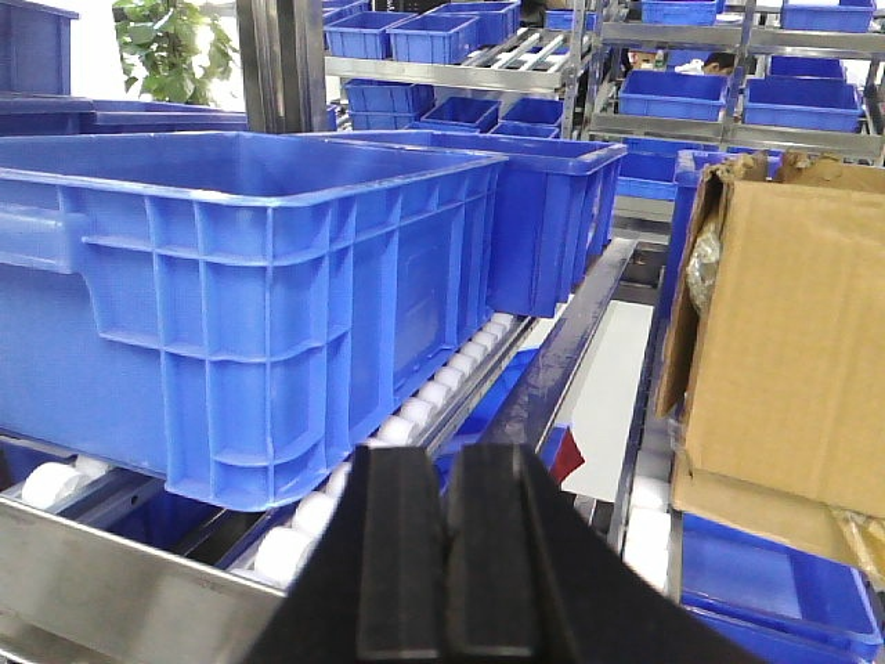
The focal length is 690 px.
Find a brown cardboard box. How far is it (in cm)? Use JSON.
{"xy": [779, 372], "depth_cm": 35.2}
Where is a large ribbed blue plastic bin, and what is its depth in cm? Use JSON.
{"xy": [226, 303], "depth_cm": 32.9}
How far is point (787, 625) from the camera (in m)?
0.81
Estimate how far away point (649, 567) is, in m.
0.36
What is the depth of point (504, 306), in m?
0.74
